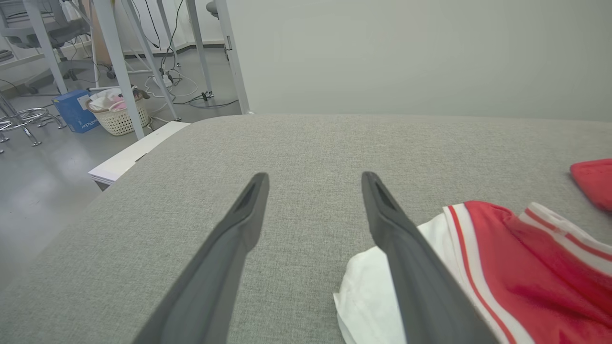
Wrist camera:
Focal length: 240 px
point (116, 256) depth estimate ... 21cm
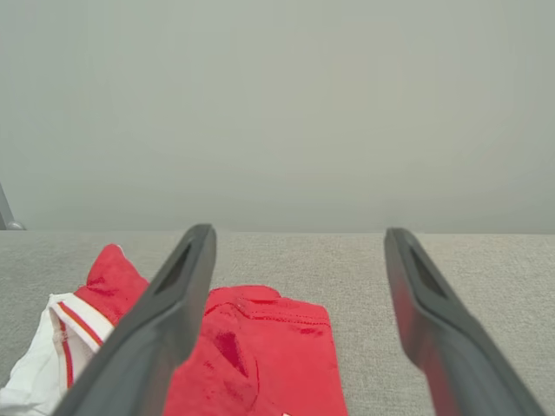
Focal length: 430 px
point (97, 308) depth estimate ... 27cm
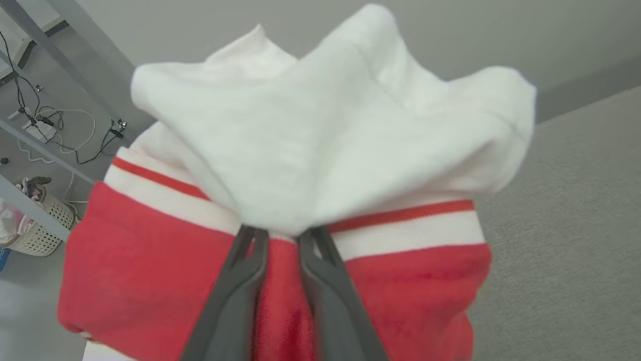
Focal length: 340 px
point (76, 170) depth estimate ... 105cm
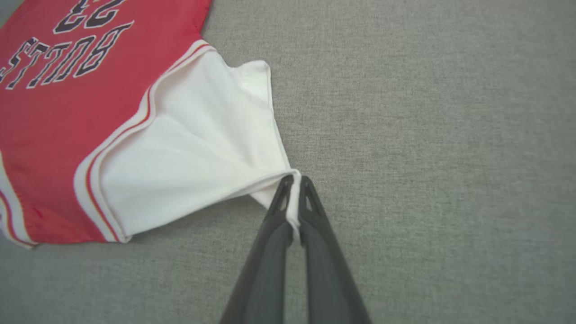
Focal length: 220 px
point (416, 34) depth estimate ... 17cm
